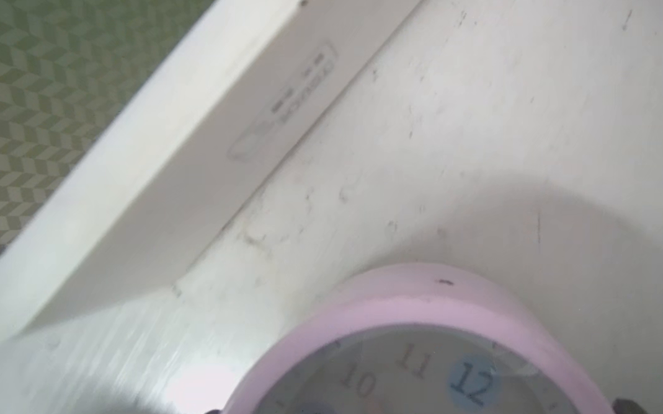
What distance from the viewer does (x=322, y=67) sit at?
0.317ft

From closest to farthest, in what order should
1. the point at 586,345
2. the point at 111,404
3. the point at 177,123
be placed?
the point at 177,123
the point at 586,345
the point at 111,404

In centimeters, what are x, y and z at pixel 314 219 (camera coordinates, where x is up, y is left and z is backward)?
(-0.3, 0.4, -12.1)

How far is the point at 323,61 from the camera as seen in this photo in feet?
0.30

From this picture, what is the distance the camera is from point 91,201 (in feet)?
0.25

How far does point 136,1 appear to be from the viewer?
0.08 metres

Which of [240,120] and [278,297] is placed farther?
[278,297]

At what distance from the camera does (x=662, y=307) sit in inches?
4.24

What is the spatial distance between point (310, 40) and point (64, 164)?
51mm

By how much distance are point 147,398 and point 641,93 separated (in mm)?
164

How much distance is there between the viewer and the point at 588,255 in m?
0.11

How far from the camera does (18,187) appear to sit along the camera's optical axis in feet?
0.28

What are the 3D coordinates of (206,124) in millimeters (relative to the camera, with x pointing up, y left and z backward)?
(13, 21, -76)

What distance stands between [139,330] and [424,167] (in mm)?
94

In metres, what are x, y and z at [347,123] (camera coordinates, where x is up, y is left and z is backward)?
(0.022, -0.006, -0.120)

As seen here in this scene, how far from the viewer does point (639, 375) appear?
108mm

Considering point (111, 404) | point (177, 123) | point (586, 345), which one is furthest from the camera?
point (111, 404)

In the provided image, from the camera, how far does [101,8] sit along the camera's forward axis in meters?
0.08

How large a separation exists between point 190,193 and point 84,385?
0.261ft

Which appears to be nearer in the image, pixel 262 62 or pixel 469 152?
pixel 262 62

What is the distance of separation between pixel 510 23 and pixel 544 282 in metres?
0.07

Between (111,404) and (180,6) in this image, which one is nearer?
(180,6)
